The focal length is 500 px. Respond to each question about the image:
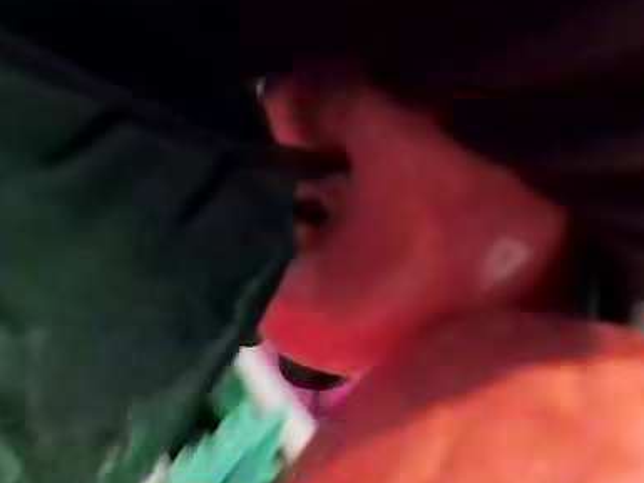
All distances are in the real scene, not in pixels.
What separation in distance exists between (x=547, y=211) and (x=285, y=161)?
41 mm

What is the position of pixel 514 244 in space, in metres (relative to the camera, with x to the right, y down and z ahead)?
(0.029, 0.001, 0.084)

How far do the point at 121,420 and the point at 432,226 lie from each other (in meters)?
0.079

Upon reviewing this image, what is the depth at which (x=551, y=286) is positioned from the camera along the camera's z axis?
0.090m

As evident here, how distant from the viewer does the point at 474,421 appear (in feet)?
0.231

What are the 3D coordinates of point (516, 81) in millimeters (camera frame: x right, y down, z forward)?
(26, -22, 78)

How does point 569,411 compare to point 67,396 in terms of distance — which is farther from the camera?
point 67,396

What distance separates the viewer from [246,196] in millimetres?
80

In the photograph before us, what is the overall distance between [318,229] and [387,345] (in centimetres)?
2.5

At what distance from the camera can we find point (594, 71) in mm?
70

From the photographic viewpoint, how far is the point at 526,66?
75mm

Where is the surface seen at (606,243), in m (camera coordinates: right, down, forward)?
(0.042, 0.001, 0.083)

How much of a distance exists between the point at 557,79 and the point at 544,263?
29mm

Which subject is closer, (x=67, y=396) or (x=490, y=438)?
(x=490, y=438)

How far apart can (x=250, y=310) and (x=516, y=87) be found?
0.053 m

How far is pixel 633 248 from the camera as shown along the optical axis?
0.079 meters

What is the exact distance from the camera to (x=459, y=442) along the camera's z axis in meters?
0.070

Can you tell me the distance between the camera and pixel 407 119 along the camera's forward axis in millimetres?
81

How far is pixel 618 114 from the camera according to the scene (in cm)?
7.4
